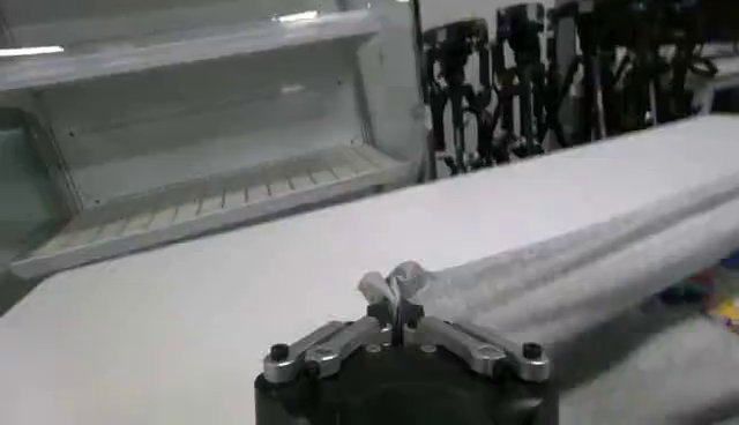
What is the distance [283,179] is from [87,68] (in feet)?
1.626

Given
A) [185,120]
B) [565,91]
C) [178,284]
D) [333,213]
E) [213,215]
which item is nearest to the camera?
[178,284]

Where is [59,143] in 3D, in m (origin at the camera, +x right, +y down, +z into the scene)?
(-0.880, -0.209, 1.068)

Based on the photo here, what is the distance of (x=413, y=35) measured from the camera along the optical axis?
32.42 inches

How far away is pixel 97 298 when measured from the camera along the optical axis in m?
0.458

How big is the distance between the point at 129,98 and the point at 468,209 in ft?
3.457

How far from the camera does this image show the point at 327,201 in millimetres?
989

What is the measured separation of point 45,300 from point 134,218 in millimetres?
551

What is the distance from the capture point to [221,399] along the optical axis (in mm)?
283

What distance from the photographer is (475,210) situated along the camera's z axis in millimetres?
526

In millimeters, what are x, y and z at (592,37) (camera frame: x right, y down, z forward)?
(743, -602, 1264)

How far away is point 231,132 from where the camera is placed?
3.946 feet

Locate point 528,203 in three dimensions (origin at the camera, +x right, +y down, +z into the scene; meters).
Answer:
(0.215, -0.019, 0.518)

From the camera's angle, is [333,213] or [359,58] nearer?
[333,213]

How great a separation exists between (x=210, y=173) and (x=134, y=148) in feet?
0.729

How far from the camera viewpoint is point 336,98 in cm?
127.4

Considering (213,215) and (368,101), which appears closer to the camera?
(213,215)

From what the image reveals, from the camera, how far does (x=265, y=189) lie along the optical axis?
1011 mm

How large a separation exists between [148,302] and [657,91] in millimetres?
1670

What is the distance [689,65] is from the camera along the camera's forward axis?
1252mm

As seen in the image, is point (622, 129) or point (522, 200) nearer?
point (522, 200)

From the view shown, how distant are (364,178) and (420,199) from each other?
0.417 meters

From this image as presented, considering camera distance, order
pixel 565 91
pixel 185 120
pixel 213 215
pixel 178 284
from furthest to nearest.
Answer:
pixel 565 91 > pixel 185 120 > pixel 213 215 > pixel 178 284
